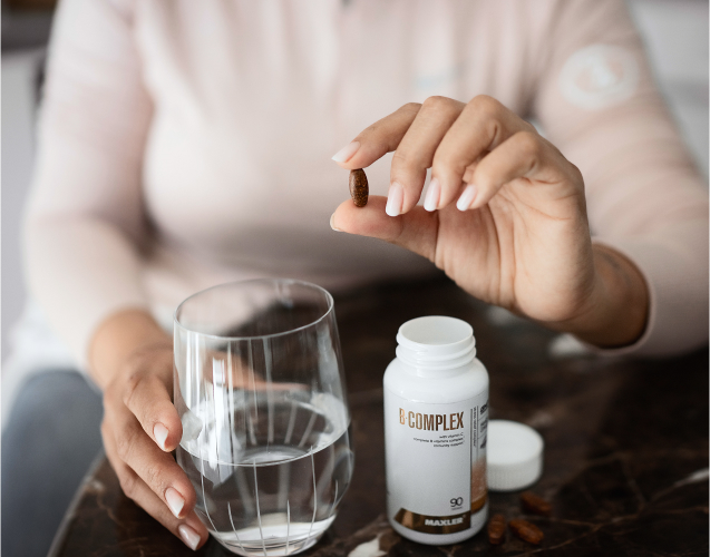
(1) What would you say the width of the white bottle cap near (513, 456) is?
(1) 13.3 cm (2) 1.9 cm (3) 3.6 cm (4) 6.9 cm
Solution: (3) 3.6 cm
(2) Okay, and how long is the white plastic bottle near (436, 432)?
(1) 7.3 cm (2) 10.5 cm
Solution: (2) 10.5 cm
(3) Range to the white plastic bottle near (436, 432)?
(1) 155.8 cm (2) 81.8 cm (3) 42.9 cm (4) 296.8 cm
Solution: (3) 42.9 cm
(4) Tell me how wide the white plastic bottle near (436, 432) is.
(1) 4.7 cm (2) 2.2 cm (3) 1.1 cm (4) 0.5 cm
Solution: (1) 4.7 cm
